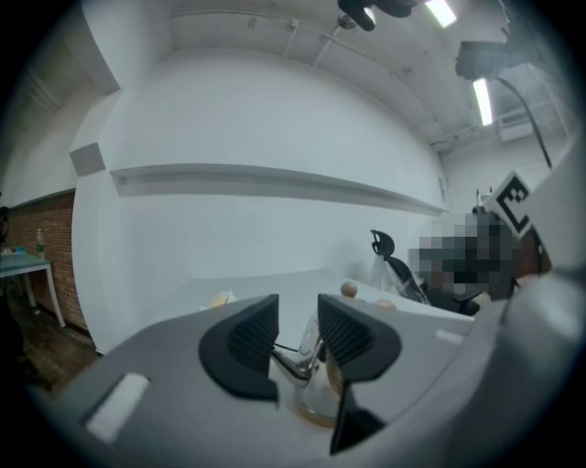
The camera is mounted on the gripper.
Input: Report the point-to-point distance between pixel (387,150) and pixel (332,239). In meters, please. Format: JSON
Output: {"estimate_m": 1.266}
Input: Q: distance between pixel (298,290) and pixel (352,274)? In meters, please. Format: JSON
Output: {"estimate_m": 0.759}
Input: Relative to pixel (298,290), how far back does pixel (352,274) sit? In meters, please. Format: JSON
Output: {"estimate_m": 0.527}
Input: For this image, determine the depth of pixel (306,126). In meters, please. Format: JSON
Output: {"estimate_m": 0.917}
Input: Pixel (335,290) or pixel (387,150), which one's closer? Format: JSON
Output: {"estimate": "pixel (335,290)"}
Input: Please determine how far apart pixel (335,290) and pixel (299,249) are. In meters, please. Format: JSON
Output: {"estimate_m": 0.432}
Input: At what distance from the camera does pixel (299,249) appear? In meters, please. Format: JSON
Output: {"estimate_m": 1.043}
